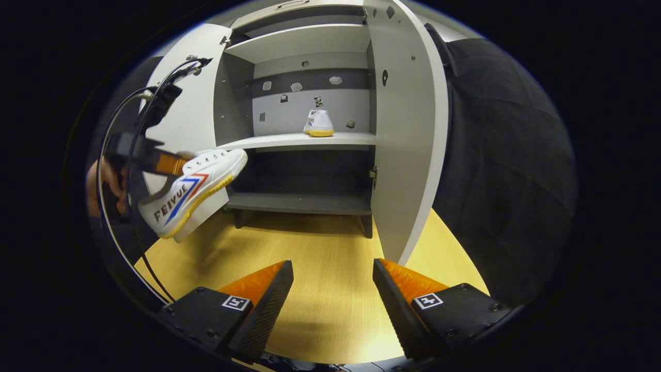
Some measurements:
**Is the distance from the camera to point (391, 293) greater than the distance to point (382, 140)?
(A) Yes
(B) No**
B

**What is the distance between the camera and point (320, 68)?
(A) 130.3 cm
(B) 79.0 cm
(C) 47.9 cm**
C

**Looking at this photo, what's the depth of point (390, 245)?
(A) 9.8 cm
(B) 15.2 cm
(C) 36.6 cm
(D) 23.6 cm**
D

